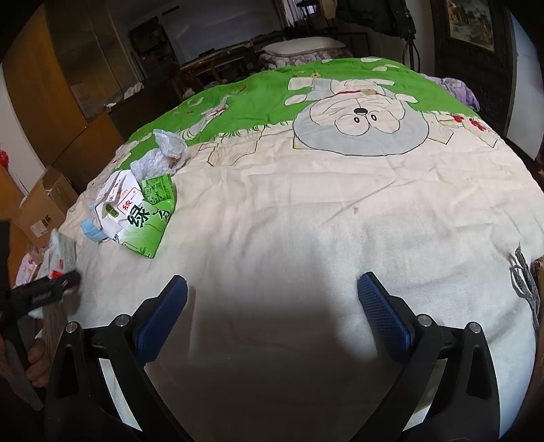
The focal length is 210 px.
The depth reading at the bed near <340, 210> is fourteen centimetres.
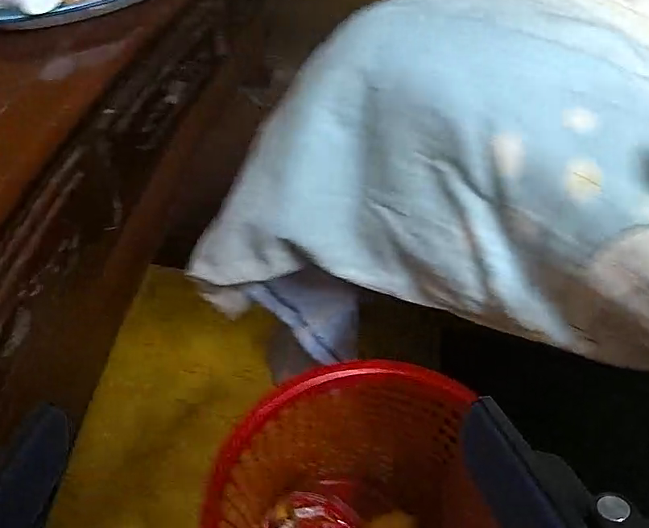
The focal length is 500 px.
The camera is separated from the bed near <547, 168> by twenty-one centimetres.
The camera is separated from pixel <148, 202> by fifty-five centimetres.
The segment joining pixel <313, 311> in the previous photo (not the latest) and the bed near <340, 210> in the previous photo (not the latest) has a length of seven centimetres.
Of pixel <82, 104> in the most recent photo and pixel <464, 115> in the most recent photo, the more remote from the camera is pixel <82, 104> in the most recent photo.
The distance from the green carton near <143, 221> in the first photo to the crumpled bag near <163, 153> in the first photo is nine centimetres.
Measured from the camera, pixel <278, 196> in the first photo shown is sixteen centimetres away.
